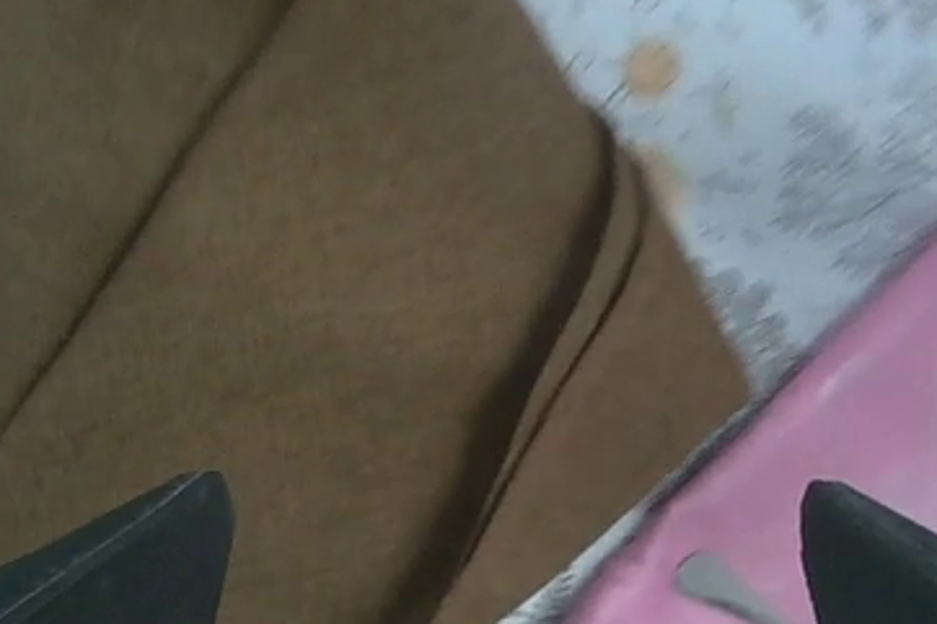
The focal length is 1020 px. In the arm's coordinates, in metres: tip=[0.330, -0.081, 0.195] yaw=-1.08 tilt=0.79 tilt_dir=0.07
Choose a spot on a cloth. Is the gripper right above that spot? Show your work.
Cloth: pixel (314, 242)
Spot straight below the gripper: (303, 347)
Offset right in the picture ≈ 0.002 m
Offset up in the picture ≈ 0.032 m
Picture right, in the arm's axes = (cos(yaw), sin(yaw)) = (cos(-1.08), sin(-1.08)) = (0.471, -0.882)
Picture up, in the arm's axes = (-sin(yaw), cos(yaw)) = (0.882, 0.471)
Move = offset right · picture right + offset up · picture up = 0.002 · (0.471, -0.882) + 0.032 · (0.882, 0.471) = (0.029, 0.013) m
New position = tip + move = (0.330, -0.081) + (0.029, 0.013) = (0.359, -0.068) m
Distance to move = √(0.029² + 0.013²) = 0.032 m
Lined up (within 0.02 m)? 0.032 ≥ 0.02, so no
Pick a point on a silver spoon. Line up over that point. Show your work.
Silver spoon: pixel (705, 578)
Spot straight below the gripper: (303, 347)
Offset right in the picture ≈ 0.142 m
Offset up in the picture ≈ -0.093 m
Picture right, in the arm's axes = (cos(yaw), sin(yaw)) = (cos(-1.08), sin(-1.08)) = (0.471, -0.882)
Picture up, in the arm's axes = (-sin(yaw), cos(yaw)) = (0.882, 0.471)
Move = offset right · picture right + offset up · picture up = 0.142 · (0.471, -0.882) + (-0.093) · (0.882, 0.471) = (-0.015, -0.169) m
New position = tip + move = (0.330, -0.081) + (-0.015, -0.169) = (0.315, -0.250) m
Distance to move = √((-0.015)² + (-0.169)²) = 0.170 m
Lined up before moving (within 0.02 m)? 0.170 ≥ 0.02, so no
